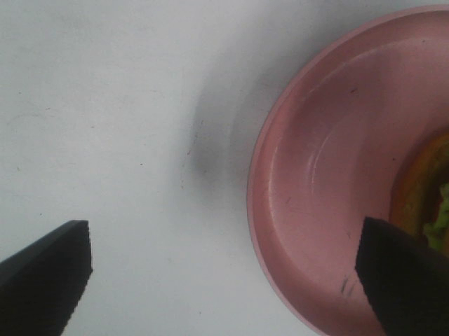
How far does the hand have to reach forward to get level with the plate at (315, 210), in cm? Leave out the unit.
9.8
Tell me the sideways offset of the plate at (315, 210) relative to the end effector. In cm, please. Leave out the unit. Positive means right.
6.1
